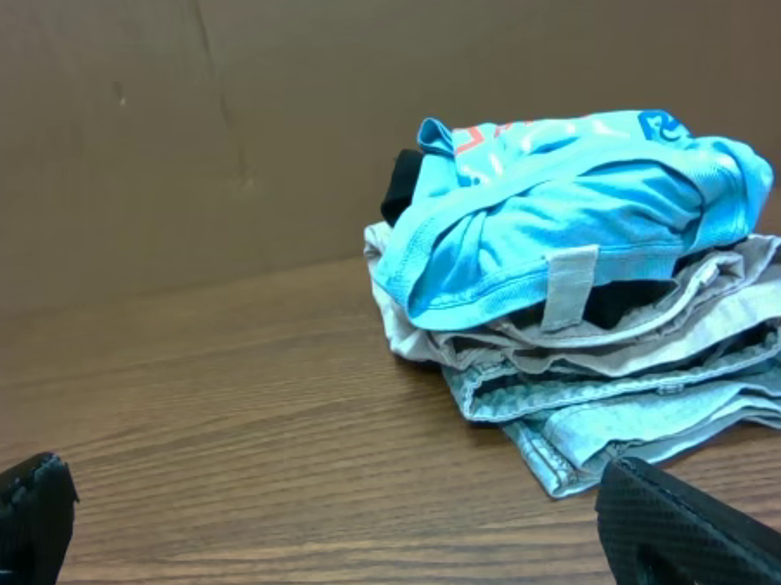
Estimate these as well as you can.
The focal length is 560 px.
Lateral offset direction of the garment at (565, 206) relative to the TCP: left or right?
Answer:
right
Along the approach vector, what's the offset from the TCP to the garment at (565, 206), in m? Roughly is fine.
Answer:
0.22 m
